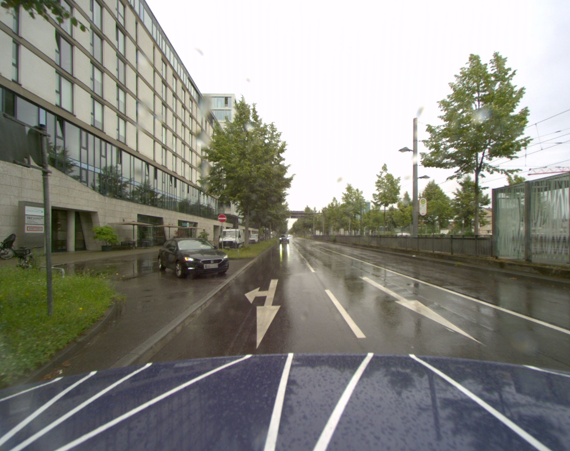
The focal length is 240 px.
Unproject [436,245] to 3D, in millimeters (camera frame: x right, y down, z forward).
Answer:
(7943, 1052, 12152)

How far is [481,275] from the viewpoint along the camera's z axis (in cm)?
825

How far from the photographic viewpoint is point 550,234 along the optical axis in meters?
6.73

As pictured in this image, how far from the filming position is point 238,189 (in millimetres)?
20021

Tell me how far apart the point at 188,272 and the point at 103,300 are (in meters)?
2.70

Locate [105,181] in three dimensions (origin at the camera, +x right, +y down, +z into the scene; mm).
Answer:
(-16348, -3947, 22116)

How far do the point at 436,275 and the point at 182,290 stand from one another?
1197 centimetres

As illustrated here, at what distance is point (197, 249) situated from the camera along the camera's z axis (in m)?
10.1

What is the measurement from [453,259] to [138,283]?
1304 centimetres

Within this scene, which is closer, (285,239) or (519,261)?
(519,261)

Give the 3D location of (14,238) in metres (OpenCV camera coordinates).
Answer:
(-15.33, 0.76, 13.78)

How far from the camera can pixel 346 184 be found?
3008cm

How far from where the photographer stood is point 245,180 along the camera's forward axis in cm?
1682

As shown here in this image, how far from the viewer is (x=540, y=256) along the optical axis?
7.11m

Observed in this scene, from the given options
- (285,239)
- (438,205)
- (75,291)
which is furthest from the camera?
(285,239)

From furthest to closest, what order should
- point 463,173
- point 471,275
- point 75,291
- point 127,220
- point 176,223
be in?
point 176,223 > point 127,220 > point 463,173 > point 471,275 > point 75,291

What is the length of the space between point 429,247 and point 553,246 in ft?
19.0

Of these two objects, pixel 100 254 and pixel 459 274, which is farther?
pixel 100 254

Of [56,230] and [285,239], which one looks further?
[285,239]

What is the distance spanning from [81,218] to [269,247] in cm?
1746

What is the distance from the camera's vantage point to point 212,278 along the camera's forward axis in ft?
29.2

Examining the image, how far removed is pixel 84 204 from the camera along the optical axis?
64.6ft

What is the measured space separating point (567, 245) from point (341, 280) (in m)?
6.29
